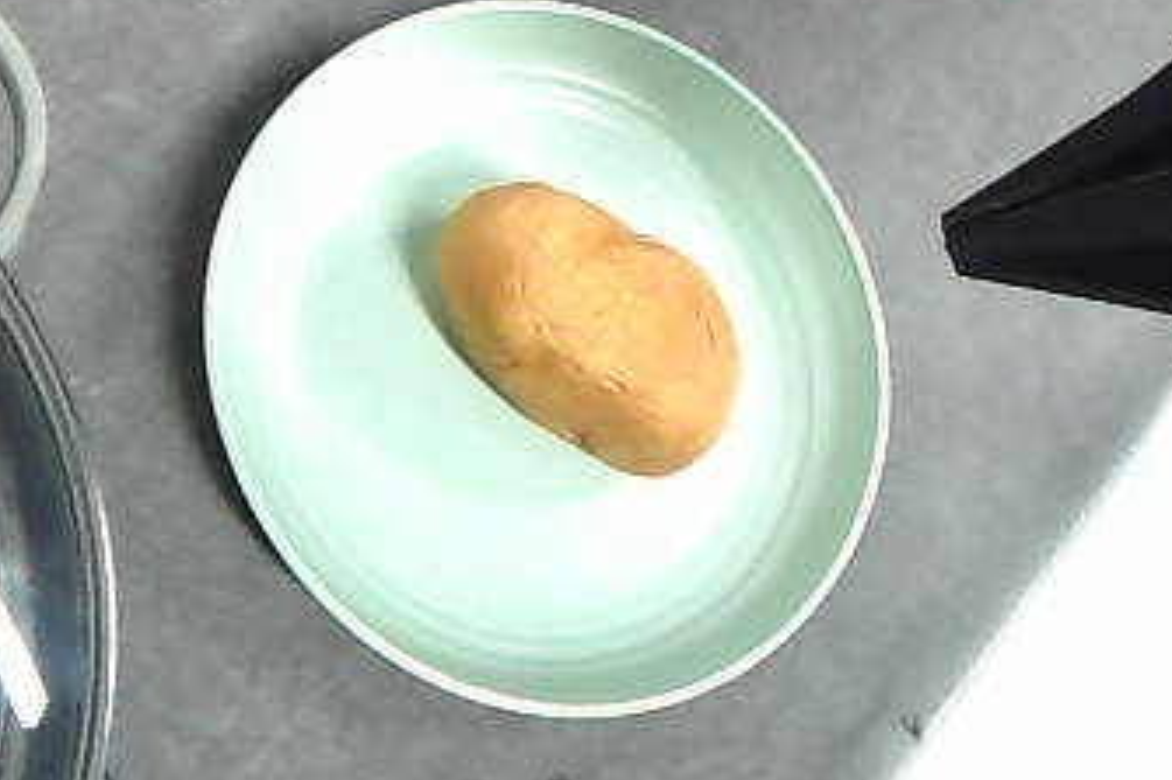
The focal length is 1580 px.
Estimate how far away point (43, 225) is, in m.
0.417
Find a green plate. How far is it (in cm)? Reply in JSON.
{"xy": [540, 582], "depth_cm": 44.7}
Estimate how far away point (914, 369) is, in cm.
50.6
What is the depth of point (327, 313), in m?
0.439
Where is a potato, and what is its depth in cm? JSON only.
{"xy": [586, 320], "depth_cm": 42.4}
